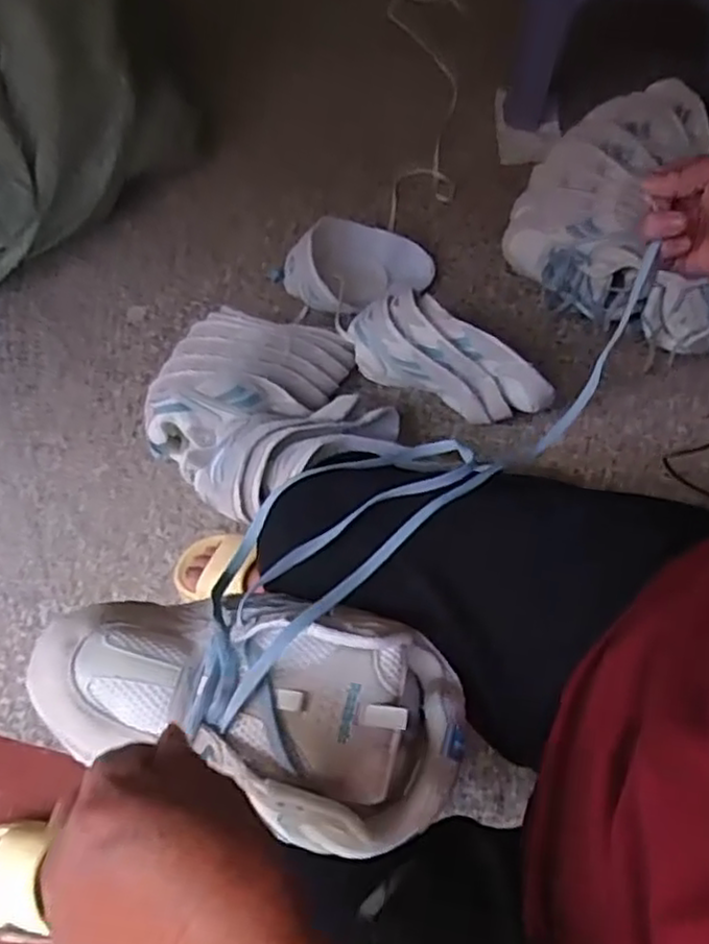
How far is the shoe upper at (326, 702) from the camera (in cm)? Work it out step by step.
Edge pixels: (47, 625), (457, 779)
Physical span ≈ 24.1 cm
Span in pixels = √((457 - 47)² + (779 - 625)²) = 438 px
Focal length ≈ 730 px
Distance = focal length · physical span / span in pixels = 730 · 24.1 / 438 = 40.2 cm
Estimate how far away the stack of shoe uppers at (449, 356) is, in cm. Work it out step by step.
Edge pixels: (370, 304), (537, 414)
Physical span ≈ 26.7 cm
Span in pixels = √((537 - 370)² + (414 - 304)²) = 200 px
Distance = focal length · physical span / span in pixels = 730 · 26.7 / 200 = 97.5 cm
